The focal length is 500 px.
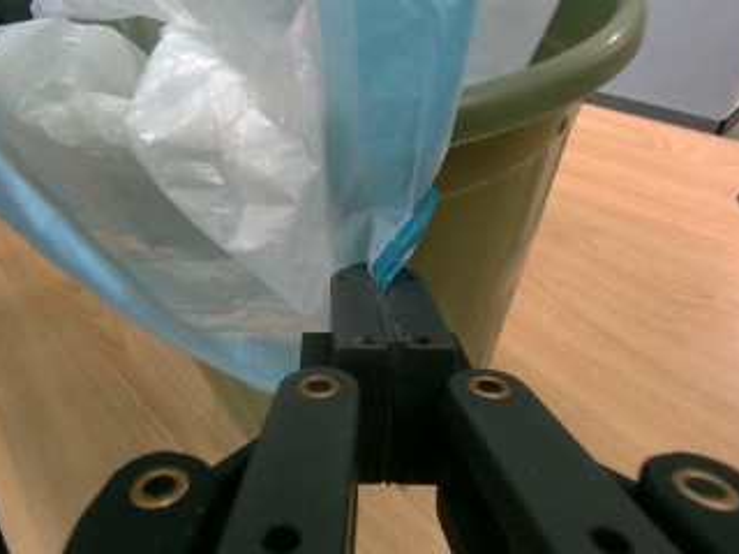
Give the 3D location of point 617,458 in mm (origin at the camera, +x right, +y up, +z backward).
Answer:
(121, -89, -256)

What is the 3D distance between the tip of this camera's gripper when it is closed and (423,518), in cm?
16.4

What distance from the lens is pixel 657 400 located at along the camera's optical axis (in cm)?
27.8

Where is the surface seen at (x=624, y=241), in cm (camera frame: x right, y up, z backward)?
(18.3, 2.6, -37.6)

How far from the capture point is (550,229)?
0.389 m

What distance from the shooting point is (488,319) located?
20.2cm

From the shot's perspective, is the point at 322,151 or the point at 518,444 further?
the point at 322,151

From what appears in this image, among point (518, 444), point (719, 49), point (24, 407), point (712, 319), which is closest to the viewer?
point (518, 444)

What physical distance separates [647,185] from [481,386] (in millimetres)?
417

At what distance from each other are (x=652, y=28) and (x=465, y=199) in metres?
1.821

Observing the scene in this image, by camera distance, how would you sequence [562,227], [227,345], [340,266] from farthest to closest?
[562,227] → [227,345] → [340,266]

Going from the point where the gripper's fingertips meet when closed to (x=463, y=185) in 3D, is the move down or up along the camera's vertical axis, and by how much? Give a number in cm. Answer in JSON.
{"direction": "up", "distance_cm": 3.4}

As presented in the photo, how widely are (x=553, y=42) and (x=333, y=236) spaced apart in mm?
148

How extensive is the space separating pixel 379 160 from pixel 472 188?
0.050 meters

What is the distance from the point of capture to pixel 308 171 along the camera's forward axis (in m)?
0.109

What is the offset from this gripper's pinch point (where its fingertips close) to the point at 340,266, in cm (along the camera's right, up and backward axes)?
(-0.6, 1.1, -0.5)

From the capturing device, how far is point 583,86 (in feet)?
0.418

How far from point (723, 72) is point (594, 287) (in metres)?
1.619

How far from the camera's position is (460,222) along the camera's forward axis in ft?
0.495

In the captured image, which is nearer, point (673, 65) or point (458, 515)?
point (458, 515)

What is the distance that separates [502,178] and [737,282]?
277mm

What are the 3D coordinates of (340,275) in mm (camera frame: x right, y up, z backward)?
(-7, 0, -110)

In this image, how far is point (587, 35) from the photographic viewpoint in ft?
0.609

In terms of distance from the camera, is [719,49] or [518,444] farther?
[719,49]

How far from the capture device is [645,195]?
41.6 centimetres

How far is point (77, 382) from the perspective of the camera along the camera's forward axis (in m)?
0.300

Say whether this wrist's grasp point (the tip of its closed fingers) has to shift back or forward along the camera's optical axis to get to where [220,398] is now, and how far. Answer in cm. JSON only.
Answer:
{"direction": "forward", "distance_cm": 17.3}
